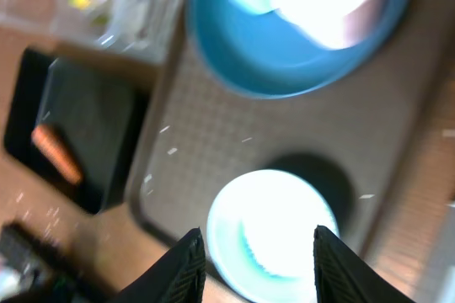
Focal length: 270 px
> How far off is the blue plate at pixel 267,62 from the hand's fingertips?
0.24 m
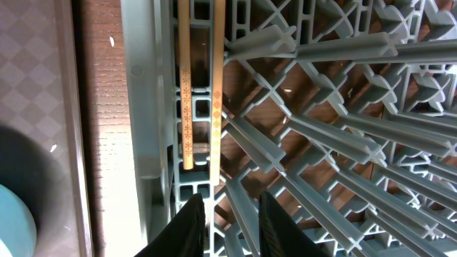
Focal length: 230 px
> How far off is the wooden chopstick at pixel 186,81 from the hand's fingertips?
0.09 m
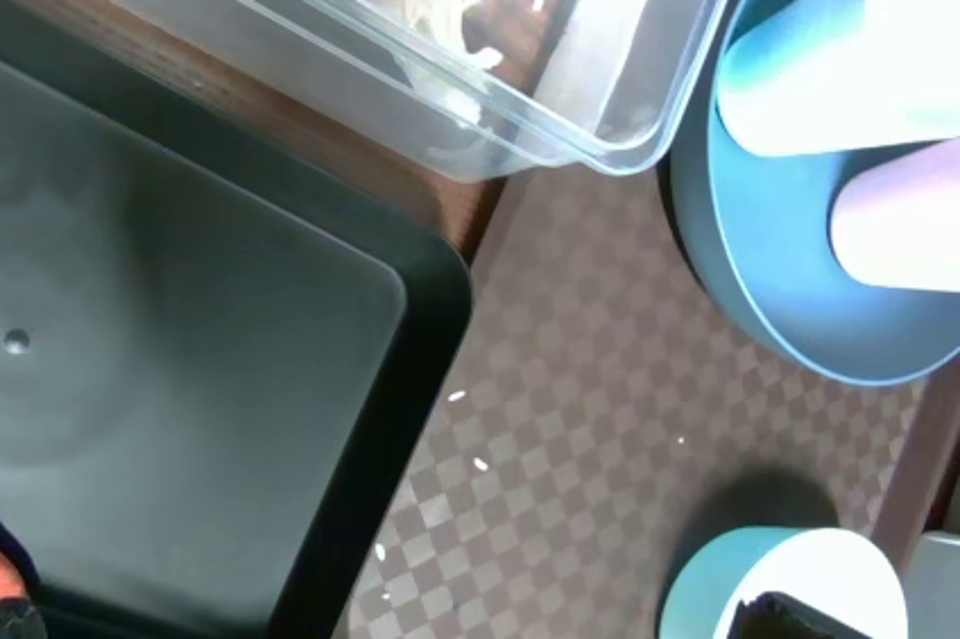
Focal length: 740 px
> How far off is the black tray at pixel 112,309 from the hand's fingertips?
0.20 m
